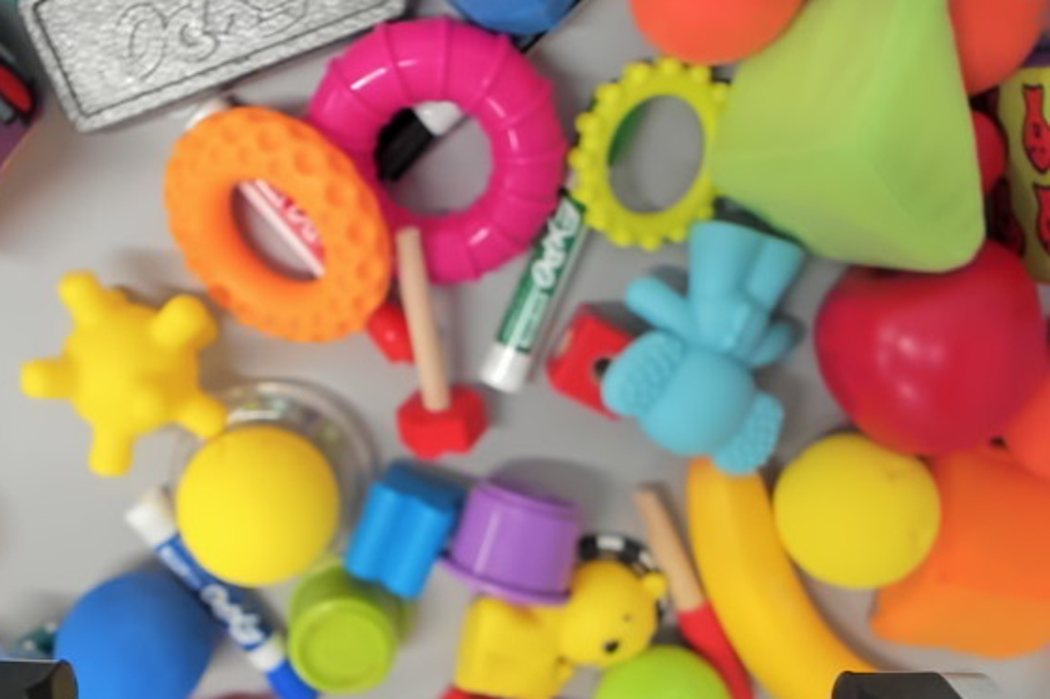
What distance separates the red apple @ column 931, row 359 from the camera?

The red apple @ column 931, row 359 lies at roughly 32.7 cm from the camera.

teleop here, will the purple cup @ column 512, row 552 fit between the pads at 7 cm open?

Yep.

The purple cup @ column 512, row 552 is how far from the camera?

Measured from the camera, the purple cup @ column 512, row 552 is 37.0 cm away.

